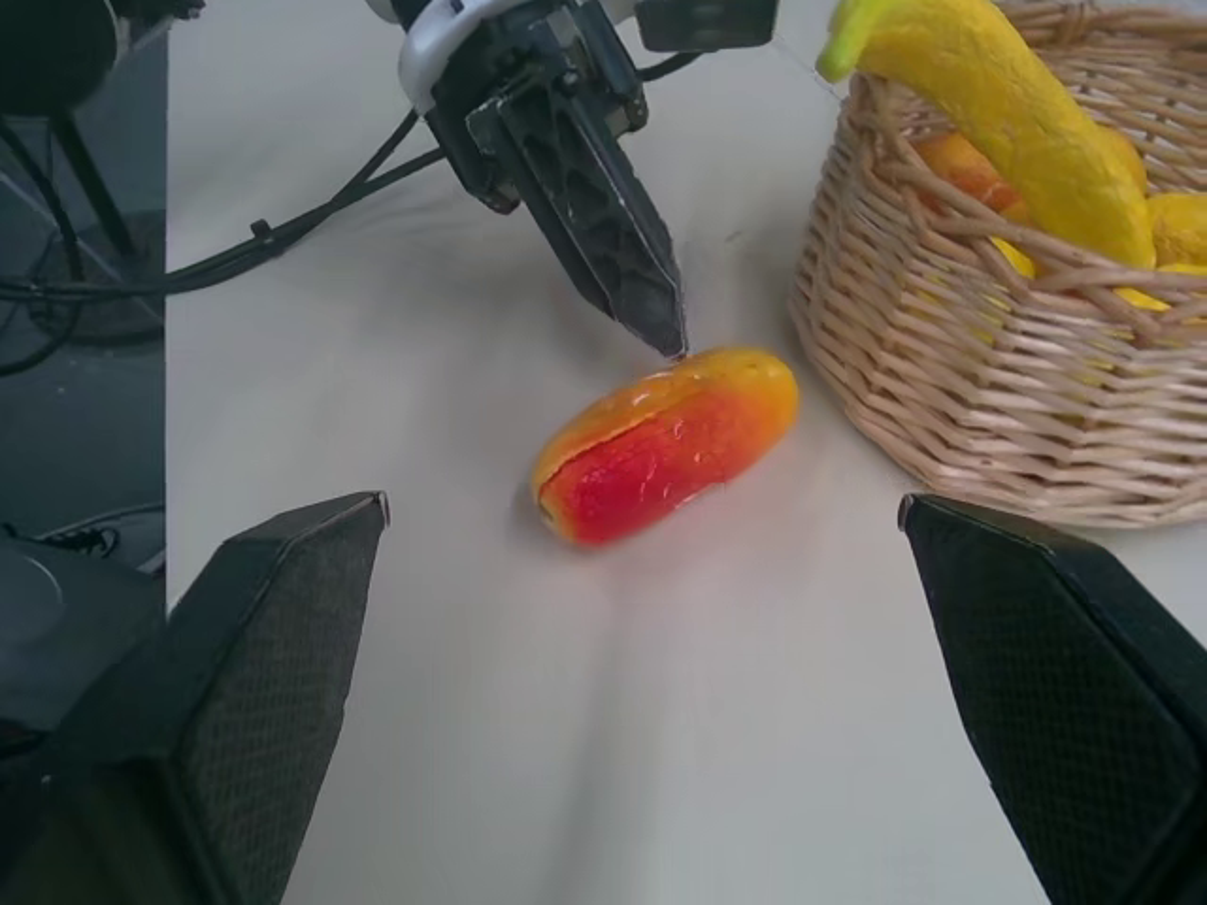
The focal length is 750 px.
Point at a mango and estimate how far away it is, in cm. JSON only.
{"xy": [681, 432], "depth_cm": 23.5}
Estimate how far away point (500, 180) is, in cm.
23.6
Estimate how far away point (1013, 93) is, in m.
0.245
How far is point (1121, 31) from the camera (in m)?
0.315
